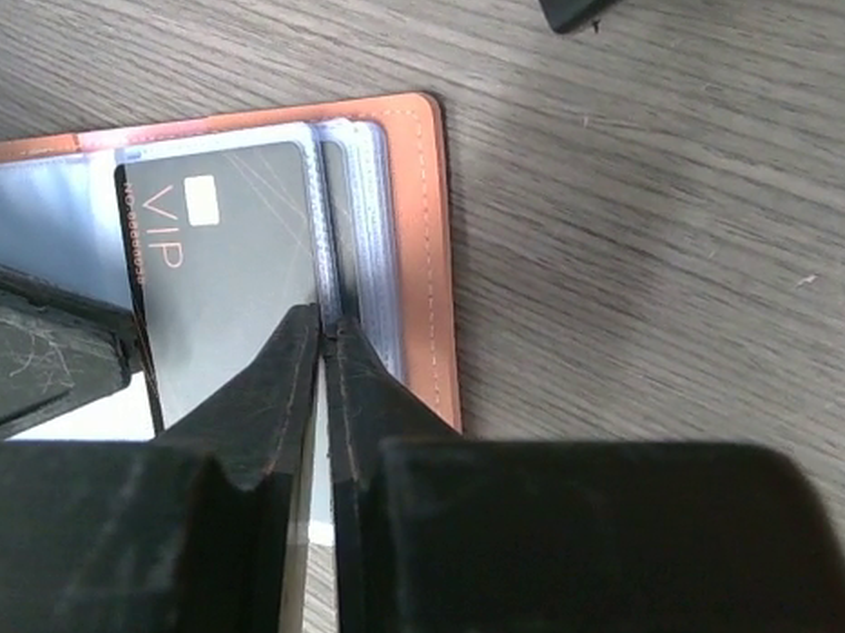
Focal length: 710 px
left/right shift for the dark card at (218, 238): 2.3 cm to the left
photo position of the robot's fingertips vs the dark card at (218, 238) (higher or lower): lower
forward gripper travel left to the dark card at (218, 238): 2.2 cm
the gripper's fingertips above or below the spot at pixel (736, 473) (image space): above
